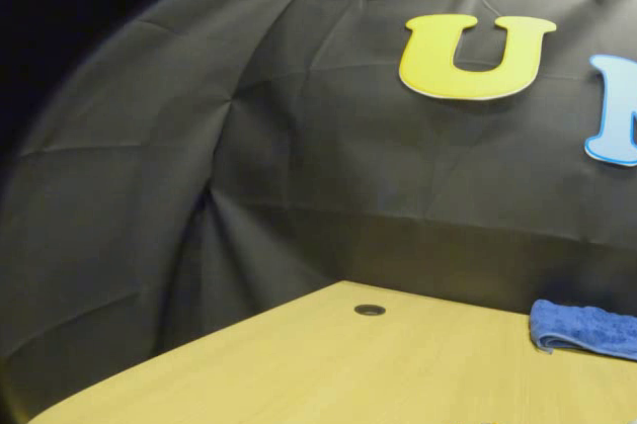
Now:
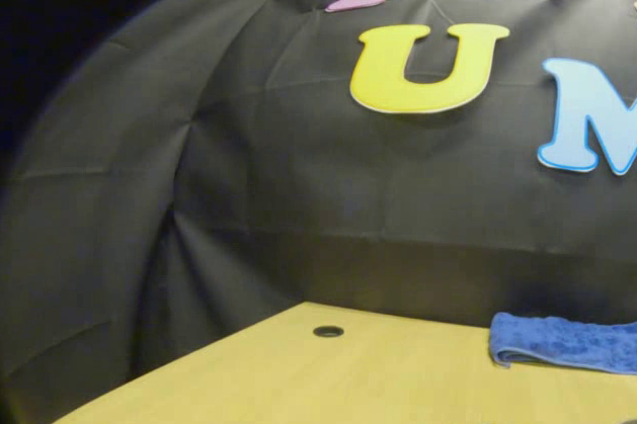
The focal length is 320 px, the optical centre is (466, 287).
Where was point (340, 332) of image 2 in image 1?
[381, 311]
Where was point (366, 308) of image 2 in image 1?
[406, 289]
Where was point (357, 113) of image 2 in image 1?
[405, 97]
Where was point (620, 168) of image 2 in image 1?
out of view
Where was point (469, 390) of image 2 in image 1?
[513, 373]
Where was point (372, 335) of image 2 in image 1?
[413, 316]
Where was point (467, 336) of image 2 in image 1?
[508, 321]
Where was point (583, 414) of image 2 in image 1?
[624, 402]
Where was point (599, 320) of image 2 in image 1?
[635, 312]
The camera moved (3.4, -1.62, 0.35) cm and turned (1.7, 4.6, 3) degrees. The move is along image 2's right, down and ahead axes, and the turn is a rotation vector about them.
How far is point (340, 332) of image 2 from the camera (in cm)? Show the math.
In image 1: (381, 311)
Lens distortion: too large to triangulate
Depth ≈ 56.6 cm
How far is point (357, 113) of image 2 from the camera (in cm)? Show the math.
In image 1: (405, 97)
Lens distortion: too large to triangulate
Depth ≈ 56.4 cm
